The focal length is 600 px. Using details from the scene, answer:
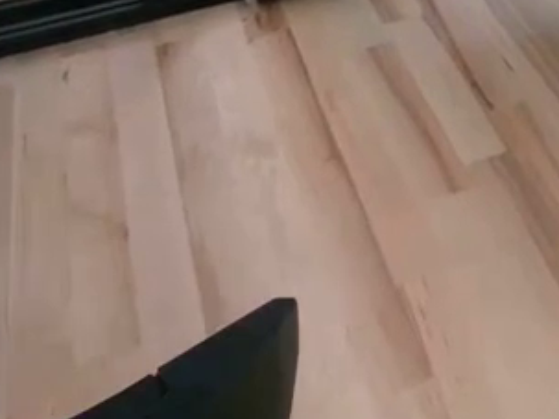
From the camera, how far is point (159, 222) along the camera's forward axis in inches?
20.15

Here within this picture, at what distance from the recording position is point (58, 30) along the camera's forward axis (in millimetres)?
674

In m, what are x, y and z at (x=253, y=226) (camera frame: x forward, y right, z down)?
(0.493, -0.019, 0.013)

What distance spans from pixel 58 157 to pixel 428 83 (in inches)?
13.49

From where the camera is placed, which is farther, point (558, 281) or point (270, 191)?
point (270, 191)

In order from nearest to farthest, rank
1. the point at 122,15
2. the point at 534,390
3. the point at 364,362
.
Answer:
the point at 534,390, the point at 364,362, the point at 122,15

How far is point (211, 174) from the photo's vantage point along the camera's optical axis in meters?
0.534

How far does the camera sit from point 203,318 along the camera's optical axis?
0.450 metres

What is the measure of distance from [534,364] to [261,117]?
0.325 metres

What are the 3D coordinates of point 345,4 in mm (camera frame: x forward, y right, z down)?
(647, 73, -221)

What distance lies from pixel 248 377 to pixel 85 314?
16.50 inches

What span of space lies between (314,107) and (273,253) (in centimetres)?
16.0

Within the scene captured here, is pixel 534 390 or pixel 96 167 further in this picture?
pixel 96 167

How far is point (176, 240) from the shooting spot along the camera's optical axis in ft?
1.635

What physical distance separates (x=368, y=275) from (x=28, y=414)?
24.7 cm

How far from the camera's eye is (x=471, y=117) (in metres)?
0.522

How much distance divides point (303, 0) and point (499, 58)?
0.743 feet

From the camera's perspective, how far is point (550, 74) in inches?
21.10

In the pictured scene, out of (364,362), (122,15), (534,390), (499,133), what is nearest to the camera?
(534,390)

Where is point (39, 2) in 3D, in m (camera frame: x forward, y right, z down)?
(0.694, -0.248, -0.219)

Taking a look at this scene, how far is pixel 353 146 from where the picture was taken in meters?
0.525

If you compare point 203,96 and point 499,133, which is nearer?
point 499,133

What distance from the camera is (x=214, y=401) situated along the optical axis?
70 mm
